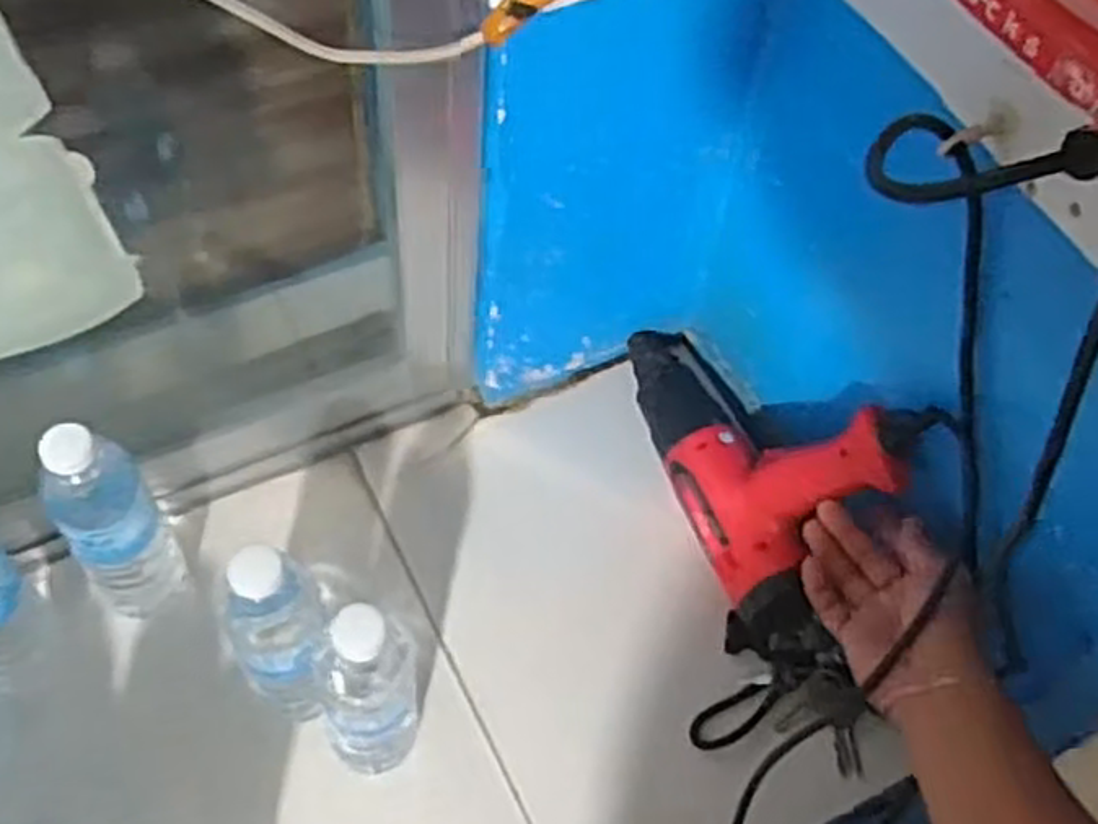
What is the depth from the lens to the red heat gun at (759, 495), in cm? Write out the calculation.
Edge pixels: (628, 339), (916, 436)
Actual span across the line of sight ≈ 22.9 cm
Apparent span = √((916 - 628)² + (436 - 339)²) = 304 px
Focal length ≈ 1110 px
Depth = focal length × actual span / apparent span = 1110 × 22.9 / 304 = 83.6 cm
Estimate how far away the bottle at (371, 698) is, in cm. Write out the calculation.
Edge pixels: (367, 603), (372, 773)
Actual span across the line of sight ≈ 10.8 cm
Apparent span = √((372 - 367)² + (773 - 603)²) = 170 px
Depth = focal length × actual span / apparent span = 1110 × 10.8 / 170 = 70.5 cm
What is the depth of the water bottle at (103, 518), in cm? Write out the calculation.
Edge pixels: (49, 428), (162, 602)
Actual span across the line of sight ≈ 14.0 cm
Apparent span = √((162 - 49)² + (602 - 428)²) = 207 px
Depth = focal length × actual span / apparent span = 1110 × 14.0 / 207 = 75.1 cm
